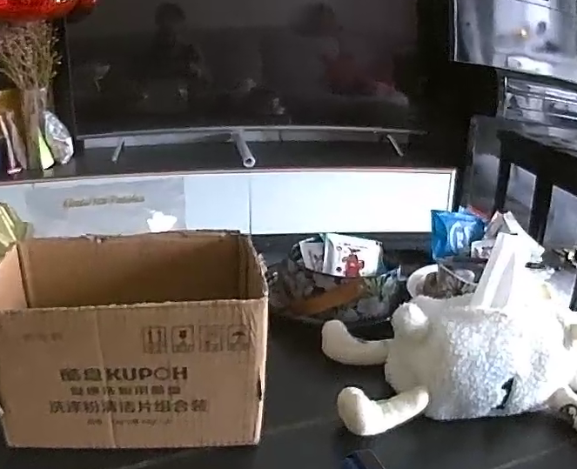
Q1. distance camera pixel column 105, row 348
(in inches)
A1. 15.2 inches

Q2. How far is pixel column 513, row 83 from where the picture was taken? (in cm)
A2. 144.7 centimetres

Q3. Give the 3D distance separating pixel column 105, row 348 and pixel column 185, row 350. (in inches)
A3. 2.4 inches

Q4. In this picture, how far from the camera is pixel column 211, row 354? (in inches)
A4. 15.9 inches

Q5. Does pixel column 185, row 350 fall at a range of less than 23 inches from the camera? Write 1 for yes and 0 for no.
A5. 1

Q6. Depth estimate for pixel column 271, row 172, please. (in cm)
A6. 156.8 centimetres

